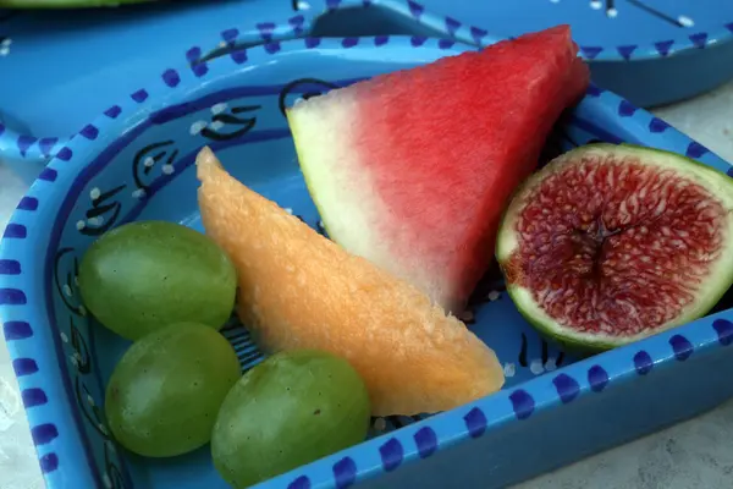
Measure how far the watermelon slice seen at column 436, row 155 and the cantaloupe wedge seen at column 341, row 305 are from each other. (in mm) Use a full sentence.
The real-world distance between the watermelon slice seen at column 436, row 155 and the cantaloupe wedge seen at column 341, row 305 is approximately 37 millimetres.
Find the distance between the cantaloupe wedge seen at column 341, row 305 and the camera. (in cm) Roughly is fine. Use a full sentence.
Along the camera's viewing axis, the cantaloupe wedge seen at column 341, row 305 is 20 centimetres out.
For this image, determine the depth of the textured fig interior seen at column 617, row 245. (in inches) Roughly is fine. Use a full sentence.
From the lens, the textured fig interior seen at column 617, row 245 is about 8 inches away.
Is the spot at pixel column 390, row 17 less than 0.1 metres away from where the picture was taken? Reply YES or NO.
NO
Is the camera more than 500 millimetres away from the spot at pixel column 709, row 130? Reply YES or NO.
NO
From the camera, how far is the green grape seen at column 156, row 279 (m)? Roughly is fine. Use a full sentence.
The green grape seen at column 156, row 279 is at a depth of 0.20 metres.
